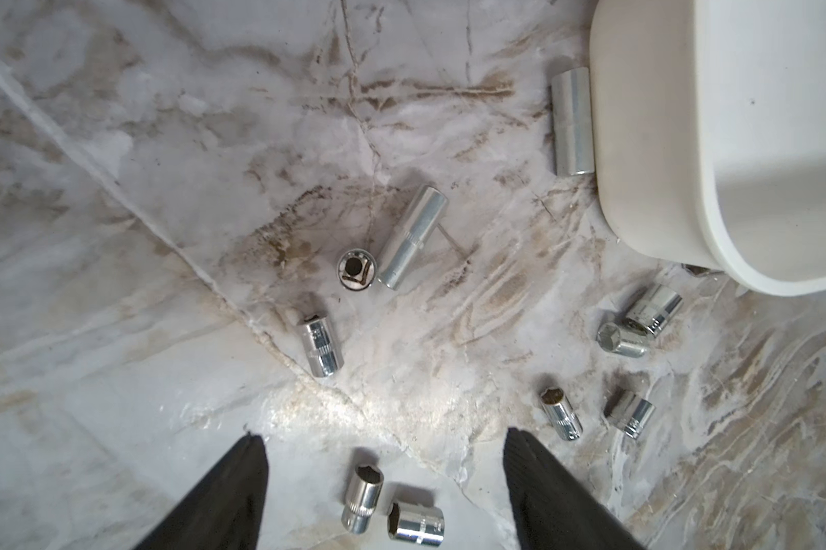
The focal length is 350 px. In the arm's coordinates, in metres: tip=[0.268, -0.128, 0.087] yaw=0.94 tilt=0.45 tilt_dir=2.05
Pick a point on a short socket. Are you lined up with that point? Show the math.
Short socket: pixel (322, 348)
Where the gripper would land: (354, 352)
Offset right in the image ≈ -0.015 m
Offset up in the image ≈ 0.007 m
Image right, in the arm's axes = (cos(yaw), sin(yaw)) = (cos(0.94), sin(0.94)) = (0.590, 0.808)
Image up, in the arm's axes = (-sin(yaw), cos(yaw)) = (-0.808, 0.590)
Move = offset right * image right + offset up * image up = -0.015 * (0.590, 0.808) + 0.007 * (-0.808, 0.590) = (-0.015, -0.008) m
Target = tip + move = (0.268, -0.128) + (-0.015, -0.008) = (0.253, -0.136) m
Distance to move = sqrt((-0.015)^2 + (-0.008)^2) = 0.017 m
Lined up (within 0.02 m)? 0.017 < 0.02, so yes
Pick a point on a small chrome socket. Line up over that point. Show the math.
Small chrome socket: pixel (557, 408)
Where the gripper would land: (354, 352)
Offset right in the image ≈ 0.107 m
Offset up in the image ≈ -0.032 m
Image right, in the arm's axes = (cos(yaw), sin(yaw)) = (cos(0.94), sin(0.94)) = (0.590, 0.808)
Image up, in the arm's axes = (-sin(yaw), cos(yaw)) = (-0.808, 0.590)
Move = offset right * image right + offset up * image up = 0.107 * (0.590, 0.808) + (-0.032) * (-0.808, 0.590) = (0.089, 0.068) m
Target = tip + move = (0.268, -0.128) + (0.089, 0.068) = (0.357, -0.060) m
Distance to move = sqrt(0.089^2 + 0.068^2) = 0.112 m
Lined up before moving (within 0.02 m)? 0.112 >= 0.02, so no
